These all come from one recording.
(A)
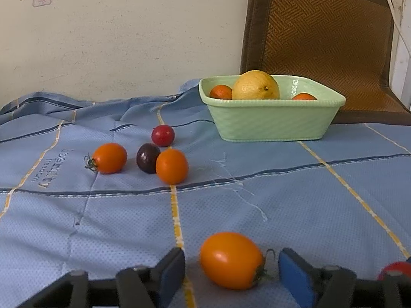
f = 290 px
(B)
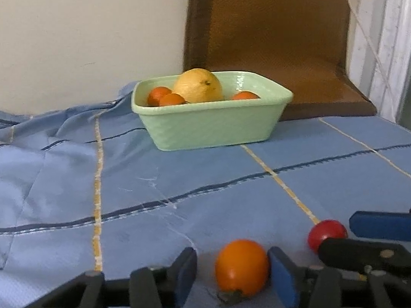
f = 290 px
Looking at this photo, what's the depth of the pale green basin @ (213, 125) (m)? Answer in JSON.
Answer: {"answer_m": 0.278}
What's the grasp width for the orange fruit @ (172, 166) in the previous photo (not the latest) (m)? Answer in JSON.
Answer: {"answer_m": 0.027}
